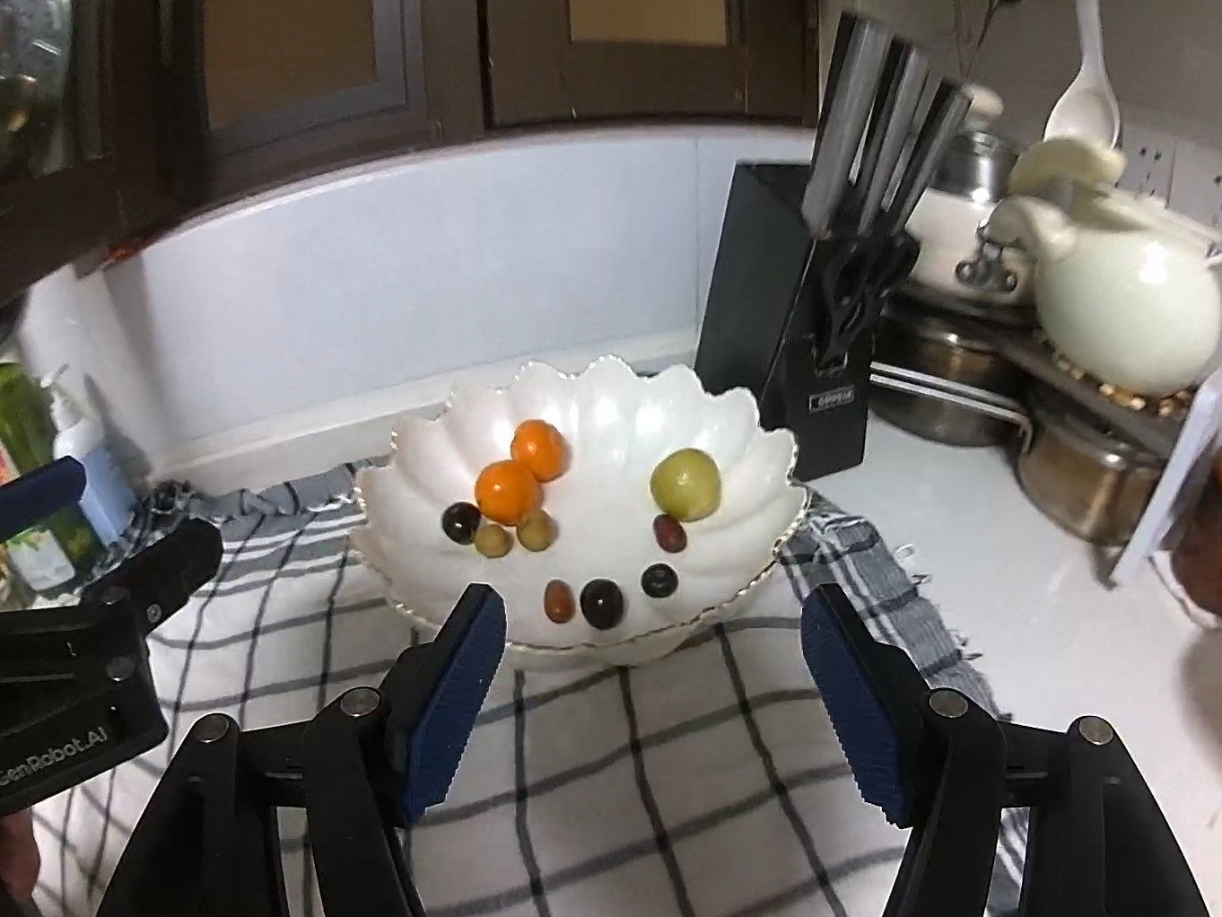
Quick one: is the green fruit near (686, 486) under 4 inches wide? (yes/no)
Yes.
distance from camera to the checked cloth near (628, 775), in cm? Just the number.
23.3
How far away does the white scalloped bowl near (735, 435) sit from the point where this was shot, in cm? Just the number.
39.5
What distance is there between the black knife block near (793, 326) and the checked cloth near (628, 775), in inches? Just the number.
11.3
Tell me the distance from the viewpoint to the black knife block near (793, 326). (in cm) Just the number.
35.5
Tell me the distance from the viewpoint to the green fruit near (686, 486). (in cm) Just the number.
35.7
